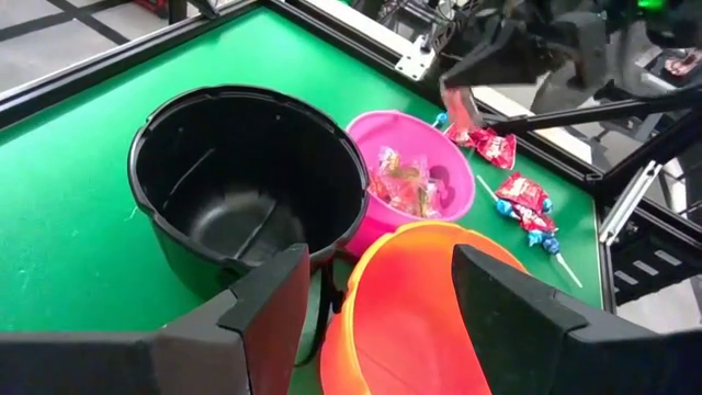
[INFO] the pink bucket located at <381, 130> vs the orange bucket located at <398, 347> nearest fingers: the orange bucket
